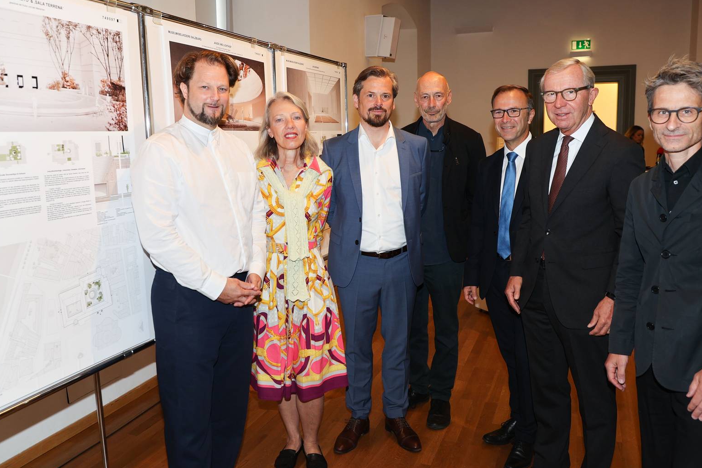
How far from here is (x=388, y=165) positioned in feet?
9.59

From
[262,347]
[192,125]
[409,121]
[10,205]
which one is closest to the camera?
[10,205]

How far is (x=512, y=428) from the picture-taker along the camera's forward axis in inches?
123

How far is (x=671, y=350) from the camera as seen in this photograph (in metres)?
1.77

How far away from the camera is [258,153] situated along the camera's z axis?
269 centimetres

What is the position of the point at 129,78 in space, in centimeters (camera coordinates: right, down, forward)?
(-97, -68, 243)

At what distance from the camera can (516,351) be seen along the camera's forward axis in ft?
9.34

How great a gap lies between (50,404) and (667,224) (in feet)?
9.97

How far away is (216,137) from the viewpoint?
7.58 ft

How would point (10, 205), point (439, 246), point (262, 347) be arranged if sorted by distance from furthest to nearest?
point (439, 246) > point (262, 347) > point (10, 205)

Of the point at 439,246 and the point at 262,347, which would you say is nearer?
the point at 262,347

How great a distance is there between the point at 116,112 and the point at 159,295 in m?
0.82

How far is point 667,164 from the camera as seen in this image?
5.98 ft

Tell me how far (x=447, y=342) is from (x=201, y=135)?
6.38 feet

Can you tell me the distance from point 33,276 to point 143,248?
0.41 m

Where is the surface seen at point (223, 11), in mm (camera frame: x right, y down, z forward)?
(-1196, -2090, 5193)

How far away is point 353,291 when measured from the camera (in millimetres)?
2910

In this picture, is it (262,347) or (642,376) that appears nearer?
(642,376)

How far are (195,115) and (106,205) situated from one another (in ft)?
1.73

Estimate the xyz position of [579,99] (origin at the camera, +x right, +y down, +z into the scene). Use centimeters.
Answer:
(90, -53, 221)

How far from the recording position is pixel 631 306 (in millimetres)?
1987

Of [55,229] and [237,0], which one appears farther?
[237,0]

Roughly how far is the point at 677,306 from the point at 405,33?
7541 millimetres
